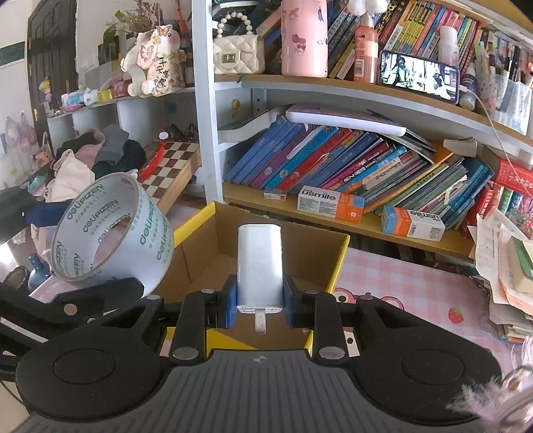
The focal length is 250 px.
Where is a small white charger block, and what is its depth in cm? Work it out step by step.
Pixel: (260, 266)
Edge pixels: (259, 333), (260, 224)
Size in pixels = √((260 - 259)² + (333 - 224)²) = 109 px
True size ≈ 6.2 cm
Distance = focal length × true size / size in pixels = 250 × 6.2 / 109 = 14.2 cm
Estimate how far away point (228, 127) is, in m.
0.56
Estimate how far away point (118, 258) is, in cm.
11.4
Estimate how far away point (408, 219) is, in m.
0.45
